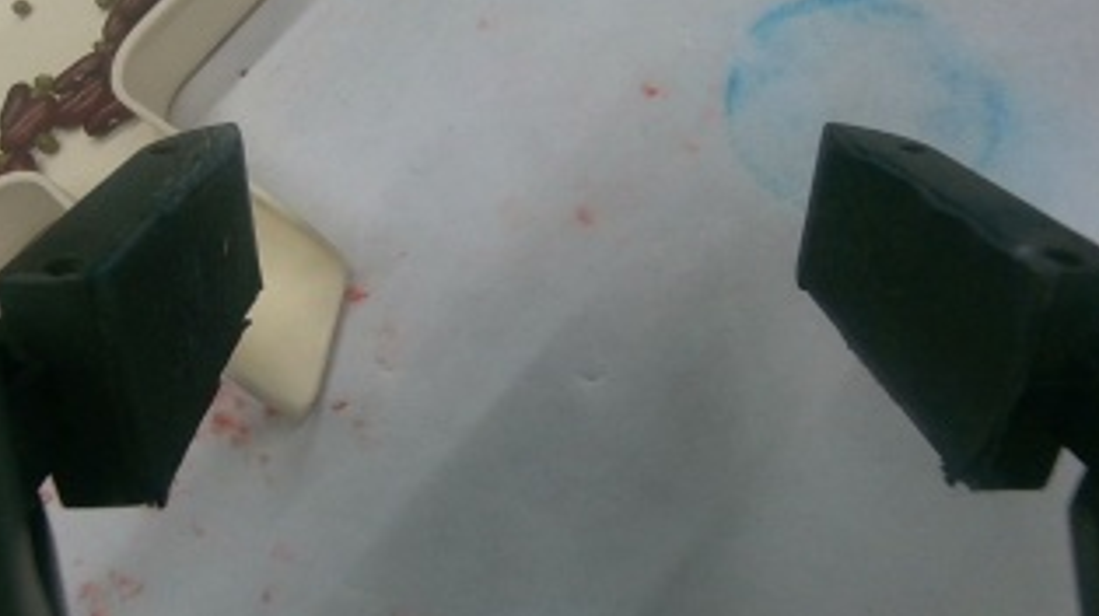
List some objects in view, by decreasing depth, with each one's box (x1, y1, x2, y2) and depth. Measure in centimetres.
1. brown bean: [52, 80, 112, 130]; 18.5 cm
2. brown bean: [84, 98, 133, 136]; 18.3 cm

